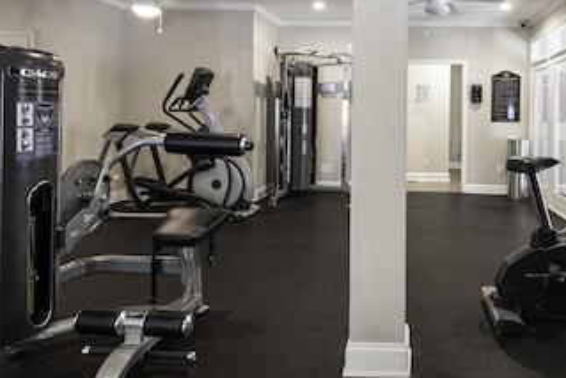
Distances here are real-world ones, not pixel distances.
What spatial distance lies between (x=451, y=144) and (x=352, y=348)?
749 centimetres

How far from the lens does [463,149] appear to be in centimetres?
639

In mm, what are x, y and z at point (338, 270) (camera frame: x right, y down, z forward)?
(458, 605, 3526)

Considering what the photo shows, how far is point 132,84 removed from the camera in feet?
21.2

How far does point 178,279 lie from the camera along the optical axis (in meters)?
3.62

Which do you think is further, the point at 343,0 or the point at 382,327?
the point at 343,0

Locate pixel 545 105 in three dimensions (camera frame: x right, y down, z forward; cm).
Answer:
(368, -114, 551)

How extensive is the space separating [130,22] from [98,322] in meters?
4.96

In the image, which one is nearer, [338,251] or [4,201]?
[4,201]

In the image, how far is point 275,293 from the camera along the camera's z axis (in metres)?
3.18

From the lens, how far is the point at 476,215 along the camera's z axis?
5.03 meters

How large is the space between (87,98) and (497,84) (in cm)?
546

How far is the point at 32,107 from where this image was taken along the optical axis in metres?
2.34

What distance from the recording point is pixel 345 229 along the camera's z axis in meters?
4.68

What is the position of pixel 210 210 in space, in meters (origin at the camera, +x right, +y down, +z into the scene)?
(-0.36, 0.10, 2.73)

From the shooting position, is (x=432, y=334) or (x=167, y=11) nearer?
(x=432, y=334)

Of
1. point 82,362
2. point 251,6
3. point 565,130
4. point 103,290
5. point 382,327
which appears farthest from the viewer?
point 251,6

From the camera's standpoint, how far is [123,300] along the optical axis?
127 inches

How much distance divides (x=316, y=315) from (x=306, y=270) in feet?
2.59

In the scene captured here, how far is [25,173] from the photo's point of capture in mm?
2339

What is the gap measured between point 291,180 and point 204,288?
356 cm

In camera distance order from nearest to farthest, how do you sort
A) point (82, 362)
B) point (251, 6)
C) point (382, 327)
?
point (382, 327) → point (82, 362) → point (251, 6)

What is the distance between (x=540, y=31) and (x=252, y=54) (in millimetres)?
4010
